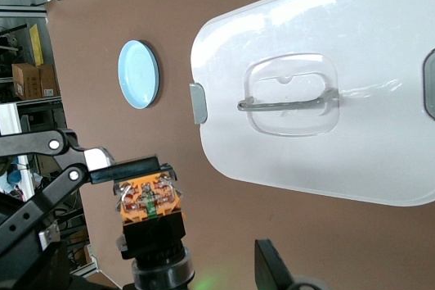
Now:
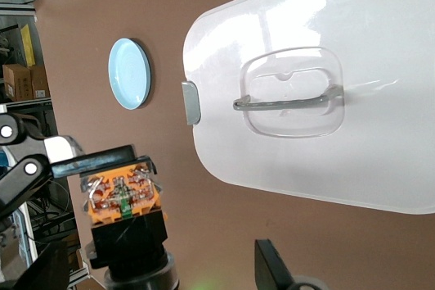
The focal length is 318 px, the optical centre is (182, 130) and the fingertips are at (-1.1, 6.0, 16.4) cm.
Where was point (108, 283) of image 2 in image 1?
[135, 271]
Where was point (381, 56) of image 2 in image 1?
[372, 63]
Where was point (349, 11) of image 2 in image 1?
[343, 21]
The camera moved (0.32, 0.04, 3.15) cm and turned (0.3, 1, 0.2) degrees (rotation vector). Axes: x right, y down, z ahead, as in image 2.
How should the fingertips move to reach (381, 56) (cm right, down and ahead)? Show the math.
Match in image 1: (372, 63)
Lens distortion: small
With the camera's turn undone = (372, 63) rotated by (-0.3, -1, -0.2) degrees = (364, 65)
Parallax in x = 364 - 381 = -17 px
Pixels from centre = 364 - 182 = 182 px
Depth = (focal length * move right - pixels from centre * move ahead) / parallax = (318 * 0.32 - 182 * 3.15) / (-17) = (101.76 - 573.3) / (-17) = -471.54 / (-17) = 27.7 cm
Right of the camera ~ 17.6 cm
Down from the camera ~ -6.5 cm
From the fingertips = (right, down, depth) - fingertips = (17.6, -6.5, 27.7) - (-1.1, 6.0, 16.4) = (18.7, -12.5, 11.3) cm
Would the fingertips close on that exact spot? no
